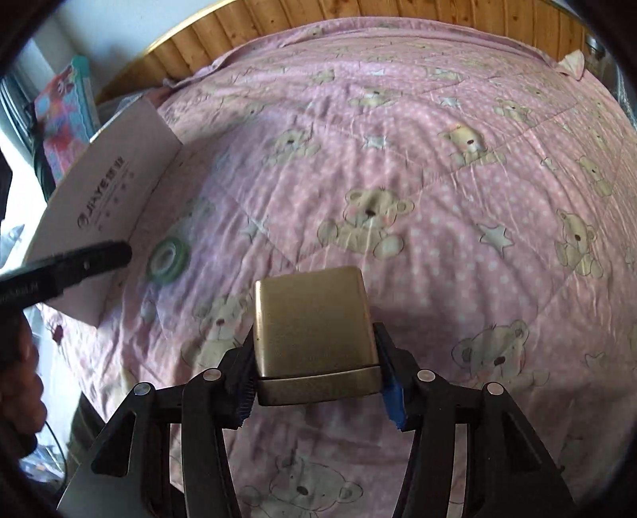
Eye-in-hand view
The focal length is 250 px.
how much behind the small gold box at <314, 330> is pixel <276, 161>
[centimetres] Answer in JSON.
Answer:
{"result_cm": 13.3}
how much behind pixel <134, 319> is the tape roll at <167, 257>
[centimetres] Answer in JSON.
Answer:
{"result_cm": 2.8}
how much behind pixel <340, 405> is pixel <231, 270>
[centimetres] Answer in JSON.
Answer:
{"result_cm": 6.3}
how much behind pixel <315, 203> is pixel <140, 154>
[centimetres] Answer in JSON.
Answer:
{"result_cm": 6.1}
